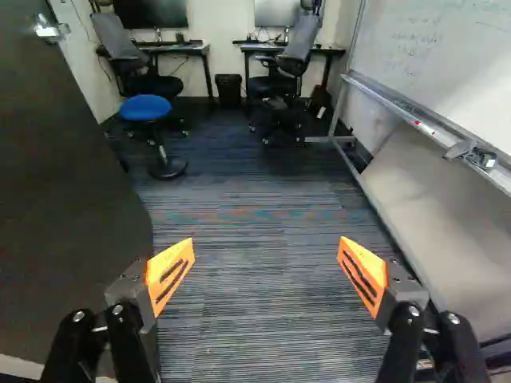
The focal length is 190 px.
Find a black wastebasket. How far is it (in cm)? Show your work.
Pixel: (227, 83)
Edges: (218, 90), (239, 90)
Size in the image = 239 - 218 = 21 px
Actual size ~ 30.4 cm
Distance from the camera = focal length * actual size / size in the image = 190 * 30.4 / 21 = 275.0 cm
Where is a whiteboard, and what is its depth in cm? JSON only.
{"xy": [441, 52], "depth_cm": 77.2}
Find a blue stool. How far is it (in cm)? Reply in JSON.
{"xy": [144, 111], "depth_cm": 121.6}
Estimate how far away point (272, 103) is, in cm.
187.1
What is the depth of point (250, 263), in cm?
106.1
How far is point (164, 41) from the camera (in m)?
2.439
